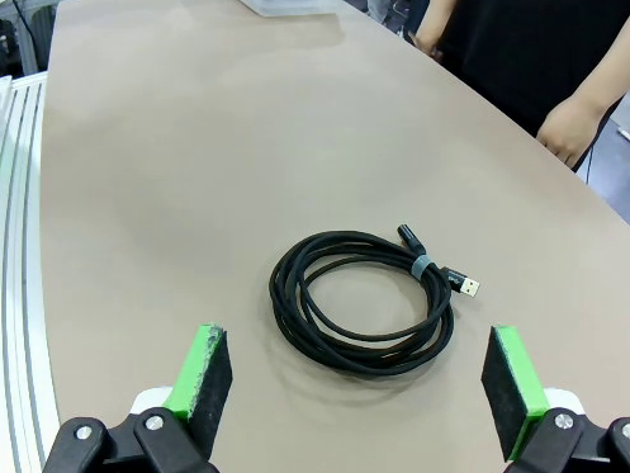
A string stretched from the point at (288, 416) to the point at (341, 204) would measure 0.210 m.
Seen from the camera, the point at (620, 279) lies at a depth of 0.393 m.
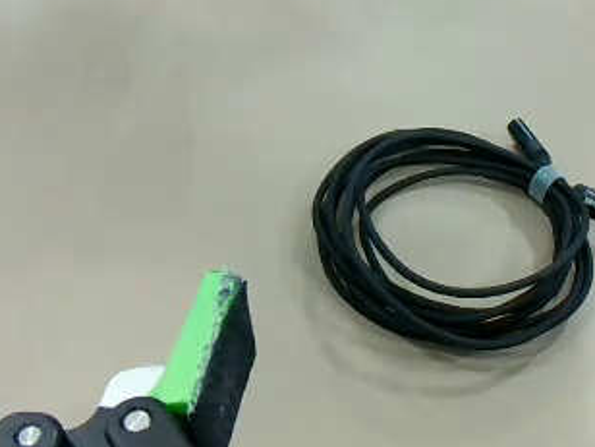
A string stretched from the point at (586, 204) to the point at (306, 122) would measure 0.161 m.
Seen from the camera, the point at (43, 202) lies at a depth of 0.356 m.
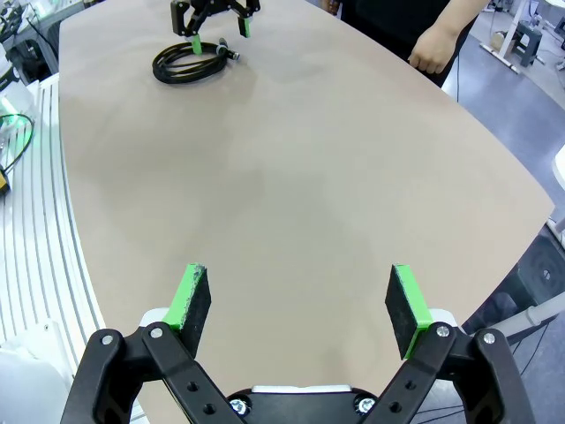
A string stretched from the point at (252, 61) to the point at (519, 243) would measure 0.499 m.
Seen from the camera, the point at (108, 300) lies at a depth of 0.293 m.
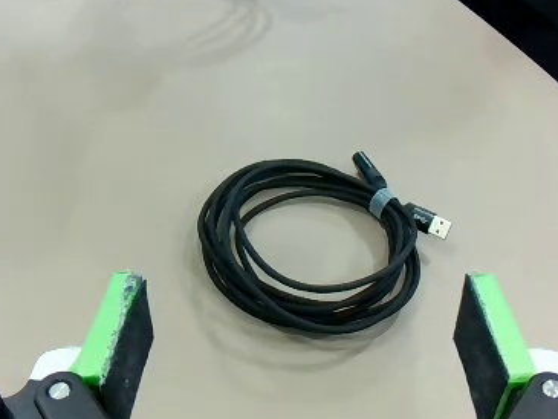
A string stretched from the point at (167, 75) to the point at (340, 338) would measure 0.264 m.
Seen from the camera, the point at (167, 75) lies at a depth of 0.445 m.
